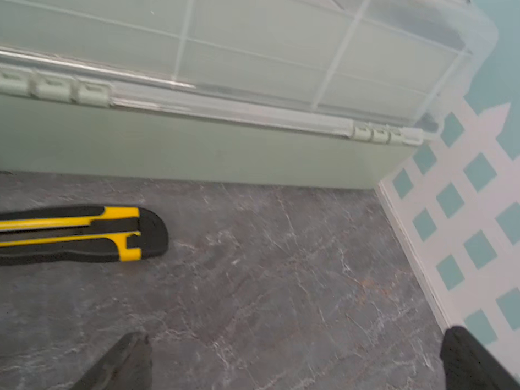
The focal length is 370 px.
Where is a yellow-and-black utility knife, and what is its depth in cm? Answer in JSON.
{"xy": [87, 234], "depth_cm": 26.3}
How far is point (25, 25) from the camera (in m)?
0.210
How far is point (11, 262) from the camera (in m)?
0.241
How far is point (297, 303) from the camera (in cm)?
31.5
